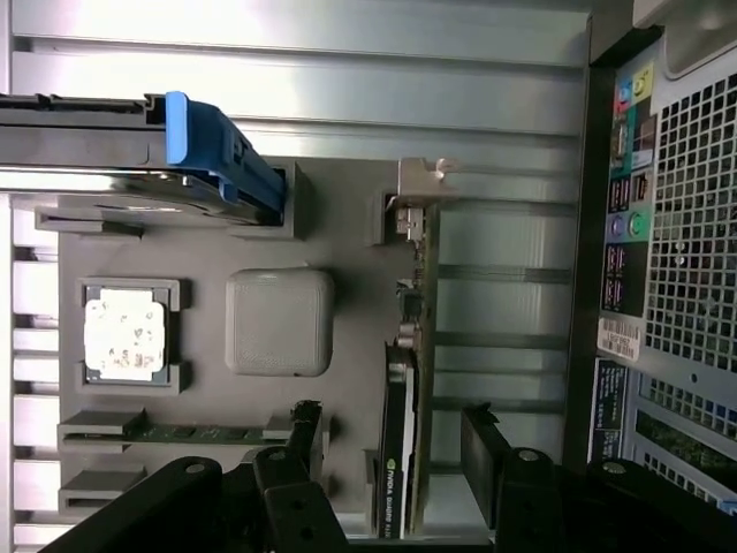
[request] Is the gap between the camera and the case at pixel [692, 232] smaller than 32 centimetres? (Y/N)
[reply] Y
